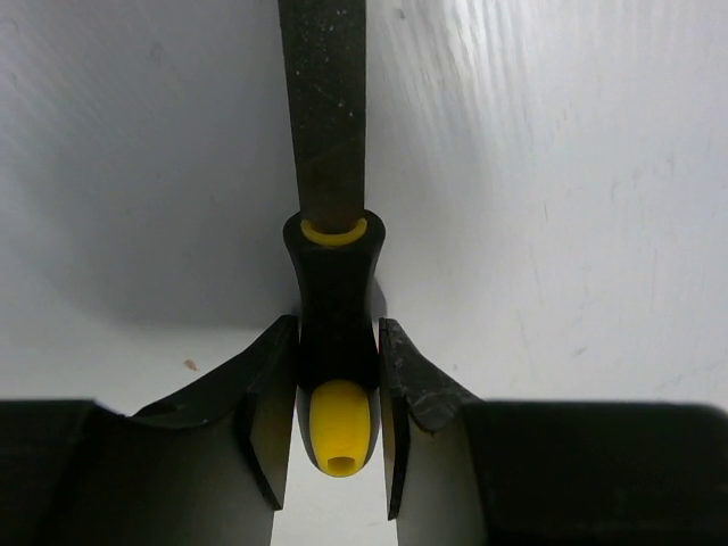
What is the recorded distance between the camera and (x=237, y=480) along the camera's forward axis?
7.2 cm

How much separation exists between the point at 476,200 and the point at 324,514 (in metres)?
0.228

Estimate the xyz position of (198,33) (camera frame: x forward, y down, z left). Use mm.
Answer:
(90, -50, 32)

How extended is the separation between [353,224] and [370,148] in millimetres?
21

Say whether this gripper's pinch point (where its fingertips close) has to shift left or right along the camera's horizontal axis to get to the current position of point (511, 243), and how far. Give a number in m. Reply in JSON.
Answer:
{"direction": "right", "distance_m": 0.054}

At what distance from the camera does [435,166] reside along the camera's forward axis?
0.117 m

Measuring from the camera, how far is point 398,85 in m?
0.102

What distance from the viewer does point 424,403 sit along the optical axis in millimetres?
77

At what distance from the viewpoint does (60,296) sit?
0.132 metres

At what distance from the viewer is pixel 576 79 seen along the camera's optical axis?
10.6 centimetres

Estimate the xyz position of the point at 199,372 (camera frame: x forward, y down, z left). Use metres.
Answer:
(0.164, 0.035, 0.058)

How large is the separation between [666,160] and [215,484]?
0.456ft

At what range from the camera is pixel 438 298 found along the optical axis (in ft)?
0.498

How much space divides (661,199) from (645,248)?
2.0 cm

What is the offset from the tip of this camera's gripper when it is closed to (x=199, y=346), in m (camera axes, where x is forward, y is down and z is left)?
(0.005, 0.007, 0.049)

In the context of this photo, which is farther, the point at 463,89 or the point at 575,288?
the point at 575,288

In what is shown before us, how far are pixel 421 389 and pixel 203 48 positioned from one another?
8.2 centimetres

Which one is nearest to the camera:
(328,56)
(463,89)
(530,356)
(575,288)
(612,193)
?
(328,56)

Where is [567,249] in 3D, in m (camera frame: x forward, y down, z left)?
(0.144, -0.009, -0.068)

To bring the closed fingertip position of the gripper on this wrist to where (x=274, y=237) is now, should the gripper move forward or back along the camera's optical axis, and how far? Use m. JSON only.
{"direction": "back", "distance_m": 0.023}

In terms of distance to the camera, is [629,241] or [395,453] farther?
[629,241]

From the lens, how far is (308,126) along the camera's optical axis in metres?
0.090

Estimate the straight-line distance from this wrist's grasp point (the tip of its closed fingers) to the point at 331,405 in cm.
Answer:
3.0

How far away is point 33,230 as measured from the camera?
0.116 m

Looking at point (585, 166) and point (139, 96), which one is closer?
point (139, 96)

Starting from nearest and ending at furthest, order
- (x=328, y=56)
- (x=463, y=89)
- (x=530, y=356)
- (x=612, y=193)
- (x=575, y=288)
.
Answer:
(x=328, y=56) < (x=463, y=89) < (x=612, y=193) < (x=575, y=288) < (x=530, y=356)

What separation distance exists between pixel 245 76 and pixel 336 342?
70 mm
